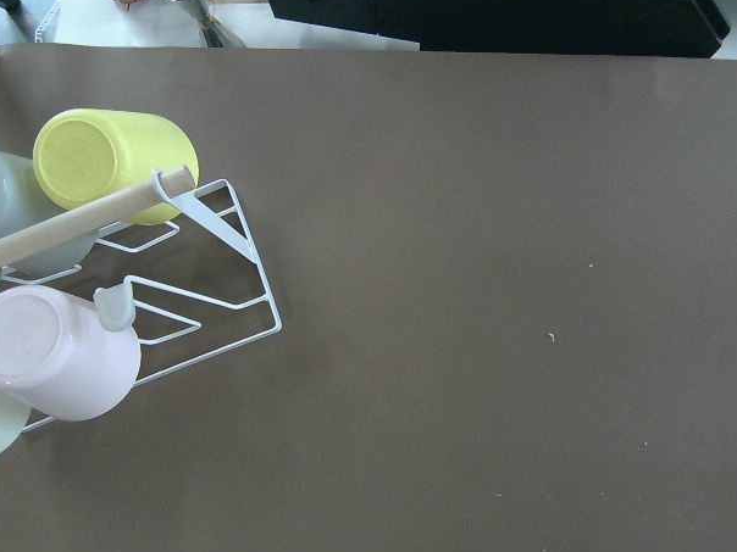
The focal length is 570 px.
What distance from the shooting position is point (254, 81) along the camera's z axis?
0.49 m

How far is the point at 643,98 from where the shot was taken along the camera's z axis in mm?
464

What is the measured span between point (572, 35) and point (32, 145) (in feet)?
1.57

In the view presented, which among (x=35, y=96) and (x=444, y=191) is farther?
(x=35, y=96)

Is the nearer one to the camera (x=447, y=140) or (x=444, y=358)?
(x=444, y=358)

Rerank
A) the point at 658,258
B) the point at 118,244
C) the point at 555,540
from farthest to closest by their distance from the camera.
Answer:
1. the point at 118,244
2. the point at 658,258
3. the point at 555,540

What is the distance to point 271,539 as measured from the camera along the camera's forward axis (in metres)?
0.42

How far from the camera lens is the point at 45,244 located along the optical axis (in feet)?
0.97

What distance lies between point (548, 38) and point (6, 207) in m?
0.44

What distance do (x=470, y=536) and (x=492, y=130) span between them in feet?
1.04

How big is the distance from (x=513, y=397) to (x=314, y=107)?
28.7 cm

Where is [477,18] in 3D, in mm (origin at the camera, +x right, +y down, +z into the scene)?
(96, -227, 503)

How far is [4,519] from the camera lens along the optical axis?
0.44m

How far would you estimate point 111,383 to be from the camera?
1.136 feet

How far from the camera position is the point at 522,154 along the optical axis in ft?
1.52

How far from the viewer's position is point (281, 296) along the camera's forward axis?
1.494 feet

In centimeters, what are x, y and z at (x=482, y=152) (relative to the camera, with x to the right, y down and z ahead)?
(9.3, -10.1, 46.5)

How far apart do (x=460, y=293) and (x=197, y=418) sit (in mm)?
229

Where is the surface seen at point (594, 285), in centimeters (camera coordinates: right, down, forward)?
(17.5, 0.8, 44.0)

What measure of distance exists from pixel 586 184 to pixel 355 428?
265 millimetres

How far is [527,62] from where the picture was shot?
1.563 ft

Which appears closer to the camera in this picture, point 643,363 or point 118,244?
point 643,363

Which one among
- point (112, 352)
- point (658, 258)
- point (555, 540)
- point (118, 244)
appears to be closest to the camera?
point (112, 352)
